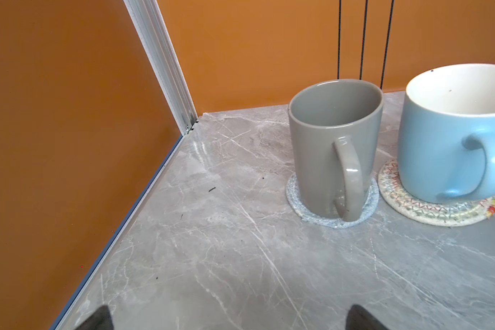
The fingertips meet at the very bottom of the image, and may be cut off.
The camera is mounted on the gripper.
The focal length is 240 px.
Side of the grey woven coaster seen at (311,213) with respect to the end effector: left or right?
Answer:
right
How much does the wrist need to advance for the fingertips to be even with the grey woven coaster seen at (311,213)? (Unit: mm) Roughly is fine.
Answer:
175 mm
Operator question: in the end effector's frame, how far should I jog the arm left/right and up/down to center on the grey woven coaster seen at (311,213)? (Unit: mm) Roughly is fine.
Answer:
98 mm to the right / 70 mm down
